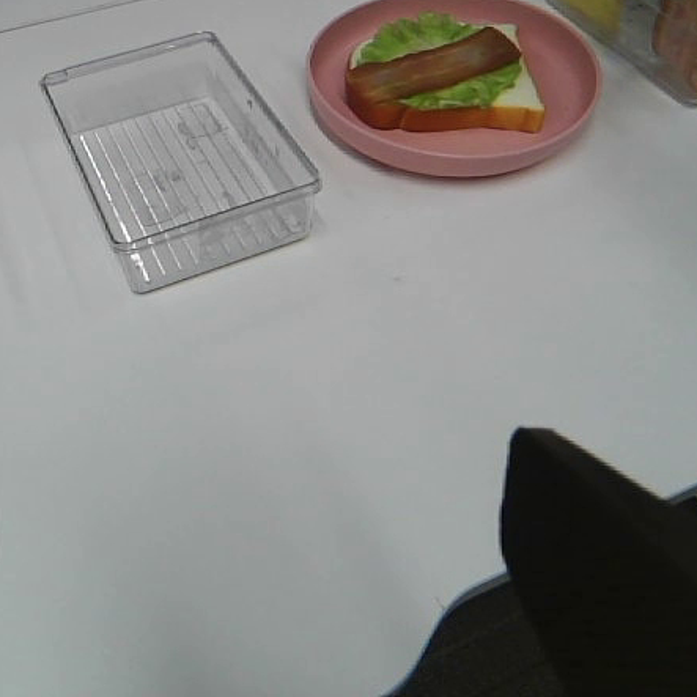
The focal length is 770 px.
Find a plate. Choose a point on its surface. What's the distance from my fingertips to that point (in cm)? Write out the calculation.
Where the fingertips would meet: at (239, 488), depth ≈ 12.1 cm
Plate: at (562, 63), depth ≈ 58.5 cm
Forward = object depth - fingertip depth = 58.5 - 12.1 = 46.4 cm
Right of the fingertips ≈ 24.1 cm
Down from the fingertips ≈ -19.7 cm
Distance = sqrt(forward^2 + right^2 + down^2) = sqrt(46.4^2 + 24.1^2 + (-19.7)^2) = 55.9 cm
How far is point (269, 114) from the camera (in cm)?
51.2
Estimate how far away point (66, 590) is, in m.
0.358
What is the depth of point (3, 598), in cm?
35.7
